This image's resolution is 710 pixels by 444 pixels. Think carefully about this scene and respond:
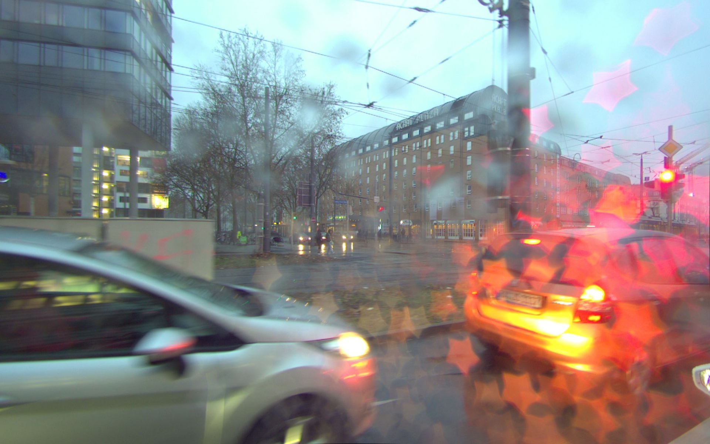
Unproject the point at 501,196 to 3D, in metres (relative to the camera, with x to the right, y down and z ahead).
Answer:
(2.80, -0.53, 7.10)

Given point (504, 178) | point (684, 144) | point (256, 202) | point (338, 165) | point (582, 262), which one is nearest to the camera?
point (582, 262)

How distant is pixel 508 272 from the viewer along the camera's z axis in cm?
362

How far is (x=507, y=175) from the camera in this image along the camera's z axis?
720cm

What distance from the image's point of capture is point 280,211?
1484 inches

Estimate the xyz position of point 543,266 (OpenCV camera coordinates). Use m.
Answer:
(1.99, 0.44, 3.91)

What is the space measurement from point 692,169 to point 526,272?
36.6ft

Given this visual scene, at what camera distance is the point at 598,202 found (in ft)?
40.0

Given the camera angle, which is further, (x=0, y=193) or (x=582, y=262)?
(x=0, y=193)

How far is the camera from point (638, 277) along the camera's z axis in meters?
3.48

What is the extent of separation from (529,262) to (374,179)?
18515 mm

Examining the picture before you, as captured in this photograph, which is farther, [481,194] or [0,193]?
[0,193]

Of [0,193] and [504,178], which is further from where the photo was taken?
[0,193]

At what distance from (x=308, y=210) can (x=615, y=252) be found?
1459 inches

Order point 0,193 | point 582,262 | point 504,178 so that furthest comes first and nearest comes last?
point 0,193
point 504,178
point 582,262

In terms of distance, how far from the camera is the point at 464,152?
72560 mm

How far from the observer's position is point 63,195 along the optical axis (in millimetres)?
59076

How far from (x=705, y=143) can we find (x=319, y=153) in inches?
1374

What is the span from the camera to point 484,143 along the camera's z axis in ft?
23.9

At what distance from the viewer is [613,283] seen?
317cm

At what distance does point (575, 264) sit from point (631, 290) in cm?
47

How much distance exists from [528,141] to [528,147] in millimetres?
95

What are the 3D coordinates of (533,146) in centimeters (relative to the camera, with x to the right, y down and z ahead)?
(345, -146, 712)
